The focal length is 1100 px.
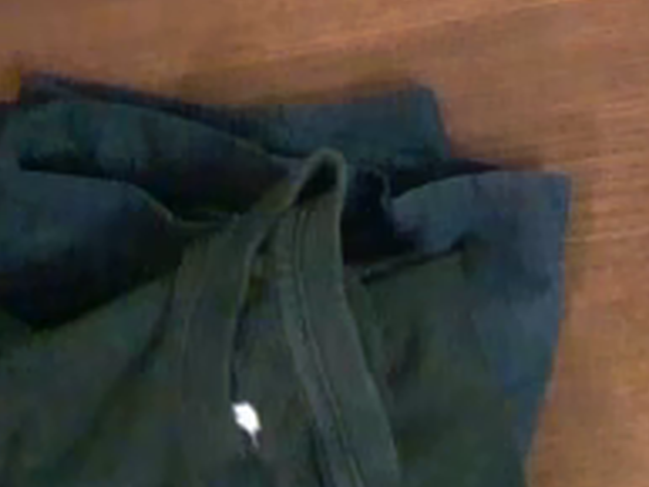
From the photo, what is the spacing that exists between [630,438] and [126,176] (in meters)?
0.229

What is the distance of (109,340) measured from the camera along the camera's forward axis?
0.396 metres

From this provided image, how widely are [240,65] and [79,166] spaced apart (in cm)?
7.9

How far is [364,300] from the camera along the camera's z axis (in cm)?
38.2

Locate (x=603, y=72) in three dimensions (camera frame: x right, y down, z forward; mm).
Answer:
(114, -71, 439)

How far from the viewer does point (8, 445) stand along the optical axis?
1.346 ft

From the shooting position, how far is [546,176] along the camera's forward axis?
41.7 centimetres

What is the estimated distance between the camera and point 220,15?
50.6 centimetres

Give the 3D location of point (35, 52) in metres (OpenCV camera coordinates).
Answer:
(-0.125, -0.087, 0.536)

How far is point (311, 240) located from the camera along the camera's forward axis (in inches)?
14.30

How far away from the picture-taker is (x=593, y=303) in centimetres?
42.8

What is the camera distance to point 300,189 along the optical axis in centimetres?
37.7

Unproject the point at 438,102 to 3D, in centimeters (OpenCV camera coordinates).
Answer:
(4.9, -6.0, 46.3)

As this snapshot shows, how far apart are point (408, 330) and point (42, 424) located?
0.124 m

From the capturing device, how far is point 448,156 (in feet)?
1.496
